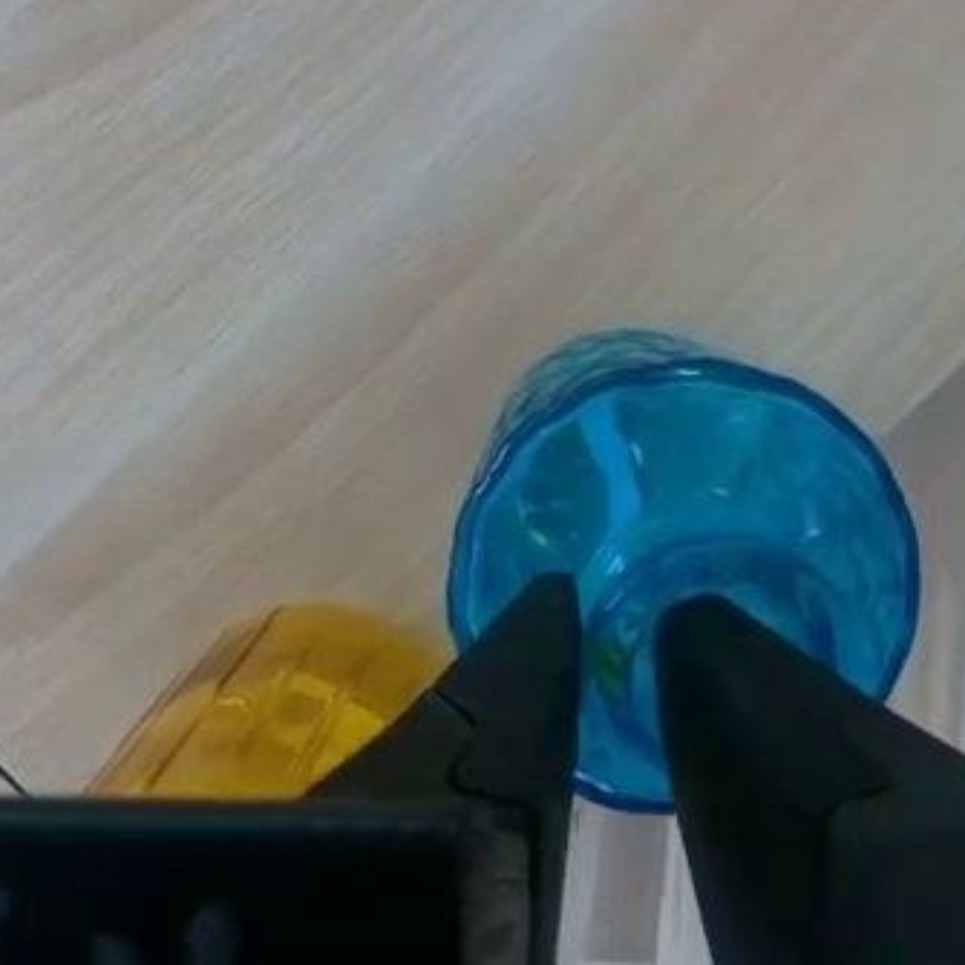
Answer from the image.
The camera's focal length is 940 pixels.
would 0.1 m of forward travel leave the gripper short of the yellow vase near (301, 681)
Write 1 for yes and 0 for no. 0
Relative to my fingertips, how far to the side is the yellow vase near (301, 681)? Roughly 5.4 cm left for the yellow vase near (301, 681).
